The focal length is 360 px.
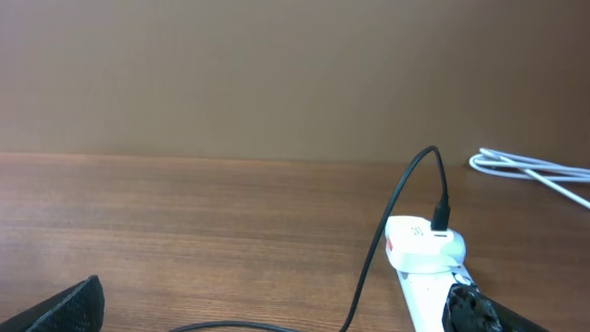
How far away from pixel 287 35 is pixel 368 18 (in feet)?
0.411

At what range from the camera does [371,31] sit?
555 millimetres

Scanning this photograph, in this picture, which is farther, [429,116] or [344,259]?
[429,116]

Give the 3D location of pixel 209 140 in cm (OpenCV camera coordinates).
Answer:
(-15.4, -4.6, 63.3)

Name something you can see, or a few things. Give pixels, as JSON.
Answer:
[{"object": "thick white cord", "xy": [545, 170]}]

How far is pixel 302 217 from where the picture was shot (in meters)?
0.473

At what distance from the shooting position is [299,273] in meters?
0.374

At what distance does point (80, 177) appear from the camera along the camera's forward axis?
0.554 meters

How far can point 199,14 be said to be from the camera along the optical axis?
542 mm

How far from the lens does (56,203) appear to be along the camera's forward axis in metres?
0.479

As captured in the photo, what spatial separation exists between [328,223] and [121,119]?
1.363ft

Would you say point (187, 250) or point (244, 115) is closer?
point (187, 250)

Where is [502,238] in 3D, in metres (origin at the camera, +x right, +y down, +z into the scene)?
(0.257, 0.090, 0.451)

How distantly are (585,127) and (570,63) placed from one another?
0.396 ft

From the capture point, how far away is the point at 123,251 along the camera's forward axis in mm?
392

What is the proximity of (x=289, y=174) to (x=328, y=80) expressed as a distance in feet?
0.550

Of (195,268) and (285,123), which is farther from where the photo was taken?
(285,123)

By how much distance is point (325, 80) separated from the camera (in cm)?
58.7
